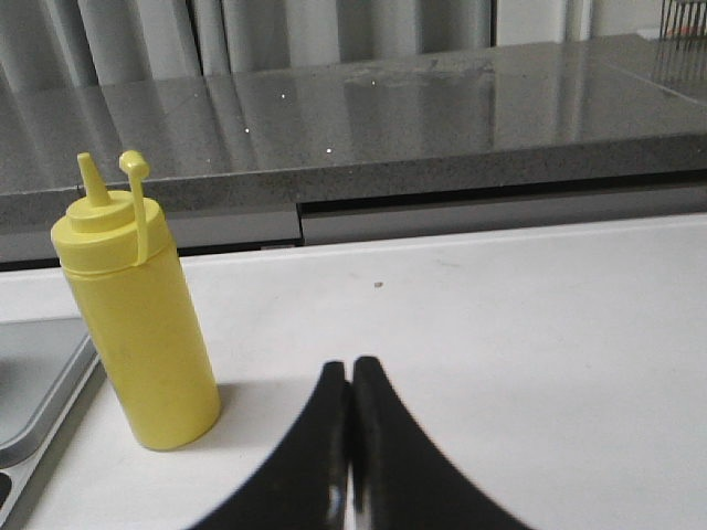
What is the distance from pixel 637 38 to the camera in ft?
3.26

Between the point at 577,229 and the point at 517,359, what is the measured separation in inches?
8.89

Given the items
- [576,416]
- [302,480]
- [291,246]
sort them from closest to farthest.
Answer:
[302,480], [576,416], [291,246]

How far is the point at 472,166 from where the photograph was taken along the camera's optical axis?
1.801 feet

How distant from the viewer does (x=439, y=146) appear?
0.58m

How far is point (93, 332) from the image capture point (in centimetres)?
32.4

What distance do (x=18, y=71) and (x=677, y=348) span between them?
1.25m

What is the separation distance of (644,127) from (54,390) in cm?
58.0

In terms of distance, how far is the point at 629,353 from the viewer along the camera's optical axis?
410 millimetres

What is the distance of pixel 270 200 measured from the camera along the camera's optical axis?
575 mm

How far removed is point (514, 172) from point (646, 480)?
12.48 inches

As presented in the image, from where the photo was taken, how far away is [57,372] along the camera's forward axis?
1.306 ft

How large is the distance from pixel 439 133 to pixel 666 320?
0.30 meters

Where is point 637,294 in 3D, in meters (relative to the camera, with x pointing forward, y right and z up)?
(0.473, 0.248, -0.036)

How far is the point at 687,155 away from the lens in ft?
1.77

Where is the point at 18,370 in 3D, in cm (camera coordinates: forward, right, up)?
(40.5, -24.5, -8.7)

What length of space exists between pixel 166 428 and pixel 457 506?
1.106 ft

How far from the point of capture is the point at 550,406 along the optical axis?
1.224ft

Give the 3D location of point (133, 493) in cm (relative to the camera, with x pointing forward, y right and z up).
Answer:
(34.5, -13.6, -15.1)

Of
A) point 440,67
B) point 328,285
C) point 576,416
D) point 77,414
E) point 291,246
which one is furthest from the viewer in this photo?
point 440,67

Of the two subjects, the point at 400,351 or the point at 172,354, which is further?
the point at 400,351

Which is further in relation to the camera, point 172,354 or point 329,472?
point 172,354

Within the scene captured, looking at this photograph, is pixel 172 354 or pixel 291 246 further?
pixel 291 246
